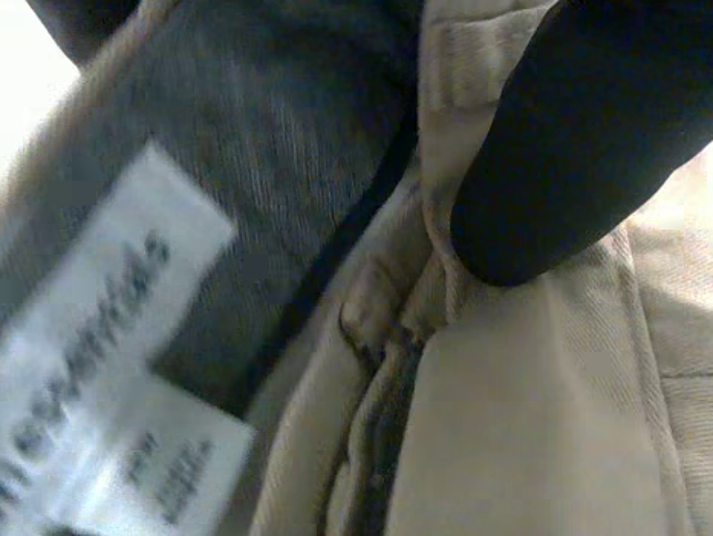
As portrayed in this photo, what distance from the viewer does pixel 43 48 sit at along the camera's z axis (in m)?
0.575

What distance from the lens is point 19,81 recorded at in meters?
0.567

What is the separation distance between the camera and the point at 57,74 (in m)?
0.580

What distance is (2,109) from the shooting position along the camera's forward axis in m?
0.561

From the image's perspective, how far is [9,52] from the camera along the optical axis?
564 millimetres
